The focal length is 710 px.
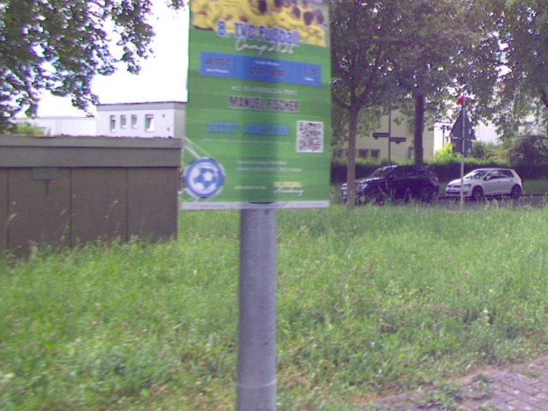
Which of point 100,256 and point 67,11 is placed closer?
point 100,256

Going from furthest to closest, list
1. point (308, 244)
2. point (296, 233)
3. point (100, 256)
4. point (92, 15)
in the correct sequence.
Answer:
point (92, 15) > point (296, 233) > point (308, 244) > point (100, 256)

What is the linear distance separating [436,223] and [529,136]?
135 ft

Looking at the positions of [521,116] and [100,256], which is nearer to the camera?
[100,256]

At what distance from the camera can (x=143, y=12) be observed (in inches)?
1039

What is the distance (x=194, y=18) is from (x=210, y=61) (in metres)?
0.19

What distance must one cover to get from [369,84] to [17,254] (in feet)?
28.0

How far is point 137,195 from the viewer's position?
30095 mm

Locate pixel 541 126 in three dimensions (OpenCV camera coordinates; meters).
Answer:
(22.59, -6.40, 57.27)

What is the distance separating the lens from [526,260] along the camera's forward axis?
6531 mm

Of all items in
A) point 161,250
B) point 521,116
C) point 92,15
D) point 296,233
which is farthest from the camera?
point 521,116

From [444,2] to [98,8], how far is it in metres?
15.2

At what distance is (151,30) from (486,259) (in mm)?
23260

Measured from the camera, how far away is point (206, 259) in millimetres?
7879

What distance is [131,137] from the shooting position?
53.2 meters

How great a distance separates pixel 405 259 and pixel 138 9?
21.1 m

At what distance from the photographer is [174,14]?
25806mm

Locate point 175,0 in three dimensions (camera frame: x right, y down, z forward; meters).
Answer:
(-3.19, -6.66, 24.87)

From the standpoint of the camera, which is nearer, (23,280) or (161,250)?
(23,280)

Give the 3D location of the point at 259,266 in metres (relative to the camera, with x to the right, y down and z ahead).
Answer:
(-0.10, 0.56, 7.08)

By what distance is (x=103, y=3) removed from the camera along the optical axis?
25.6 m

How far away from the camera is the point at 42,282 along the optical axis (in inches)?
268

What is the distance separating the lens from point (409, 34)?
43.4 feet
